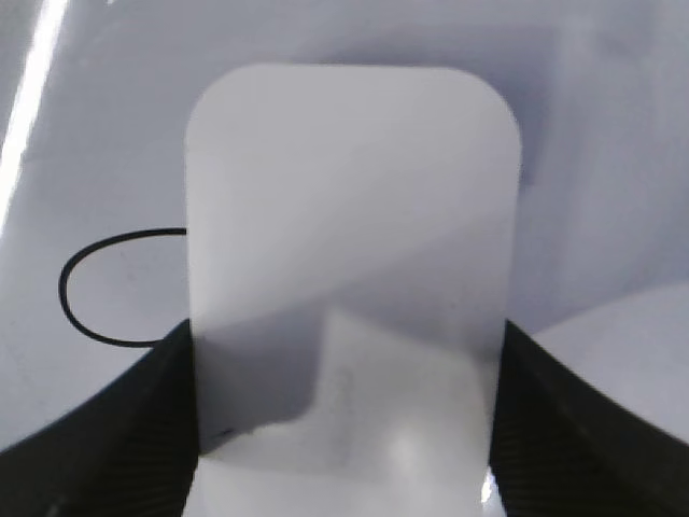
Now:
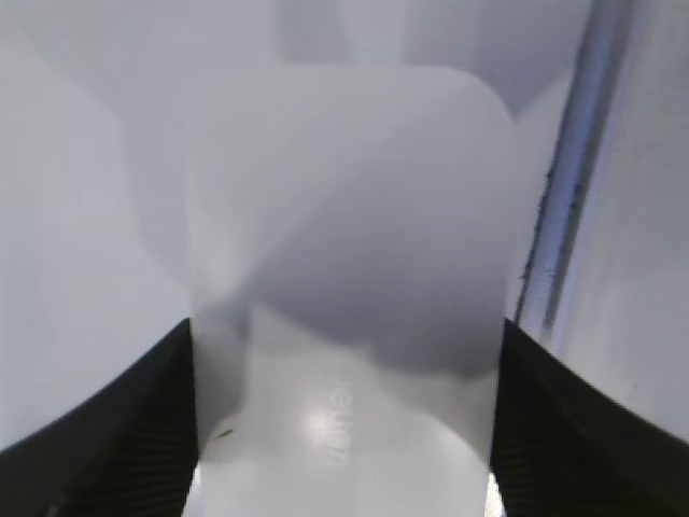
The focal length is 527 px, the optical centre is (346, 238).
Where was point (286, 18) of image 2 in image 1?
out of view
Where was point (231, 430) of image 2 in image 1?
moved
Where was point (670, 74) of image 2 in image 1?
out of view
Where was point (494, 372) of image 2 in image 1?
on the gripper
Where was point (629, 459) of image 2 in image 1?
on the gripper
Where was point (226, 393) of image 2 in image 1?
moved
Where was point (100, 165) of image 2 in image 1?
[644, 209]
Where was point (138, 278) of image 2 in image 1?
[596, 365]
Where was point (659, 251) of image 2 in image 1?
out of view
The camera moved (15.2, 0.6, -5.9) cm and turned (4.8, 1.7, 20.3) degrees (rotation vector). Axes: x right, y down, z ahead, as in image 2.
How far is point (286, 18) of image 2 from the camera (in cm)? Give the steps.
Match in image 1: out of view, so can't triangulate
Depth by eye ≈ 18.1 cm
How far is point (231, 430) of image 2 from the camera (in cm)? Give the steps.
Match in image 1: it moved, so can't triangulate
Depth by eye ≈ 10.7 cm
